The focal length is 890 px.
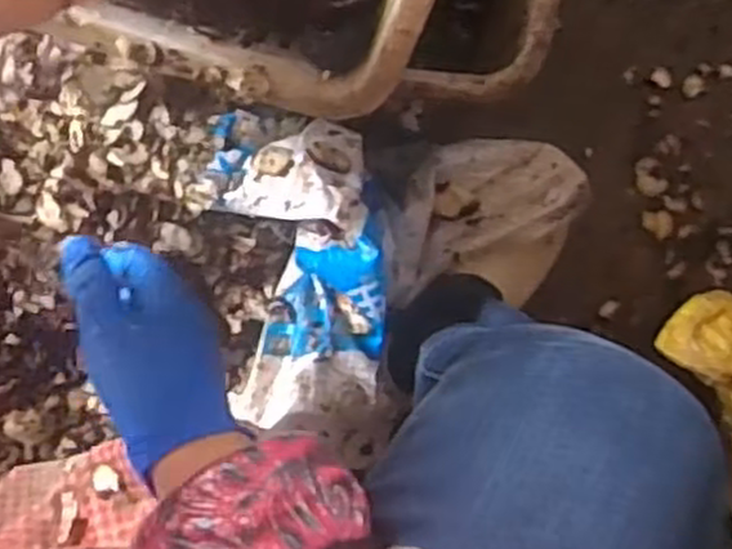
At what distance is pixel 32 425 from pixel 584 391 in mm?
493

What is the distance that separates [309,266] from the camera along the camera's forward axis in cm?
61.8

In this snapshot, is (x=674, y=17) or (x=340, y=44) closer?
(x=340, y=44)

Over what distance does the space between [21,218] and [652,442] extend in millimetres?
514

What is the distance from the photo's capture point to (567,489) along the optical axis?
1.208 ft

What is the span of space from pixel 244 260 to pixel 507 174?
226 mm

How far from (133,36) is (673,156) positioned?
22.08 inches

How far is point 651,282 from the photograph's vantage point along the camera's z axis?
84.0cm

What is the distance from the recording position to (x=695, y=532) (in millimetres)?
375

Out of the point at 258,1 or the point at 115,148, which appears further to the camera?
the point at 115,148

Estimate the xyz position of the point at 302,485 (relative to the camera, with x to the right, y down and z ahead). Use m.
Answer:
(-0.027, 0.088, 0.375)

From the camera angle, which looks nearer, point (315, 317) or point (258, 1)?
point (258, 1)

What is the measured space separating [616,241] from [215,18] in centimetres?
49.5

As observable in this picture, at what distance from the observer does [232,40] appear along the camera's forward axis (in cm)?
48.1

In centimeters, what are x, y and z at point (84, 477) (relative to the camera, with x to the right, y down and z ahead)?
(-17.2, 12.4, 55.2)

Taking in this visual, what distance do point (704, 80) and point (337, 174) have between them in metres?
0.431

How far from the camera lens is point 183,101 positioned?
627mm

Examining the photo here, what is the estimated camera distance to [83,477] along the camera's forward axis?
0.552 metres

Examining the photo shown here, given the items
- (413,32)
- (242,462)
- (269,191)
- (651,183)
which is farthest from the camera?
(651,183)

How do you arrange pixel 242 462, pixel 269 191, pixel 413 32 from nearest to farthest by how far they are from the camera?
pixel 242 462
pixel 413 32
pixel 269 191

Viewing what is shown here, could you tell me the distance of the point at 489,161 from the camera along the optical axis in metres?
0.721

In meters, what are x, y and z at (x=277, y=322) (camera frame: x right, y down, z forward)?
(-0.064, 0.035, 0.651)

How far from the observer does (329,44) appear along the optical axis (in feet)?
1.583
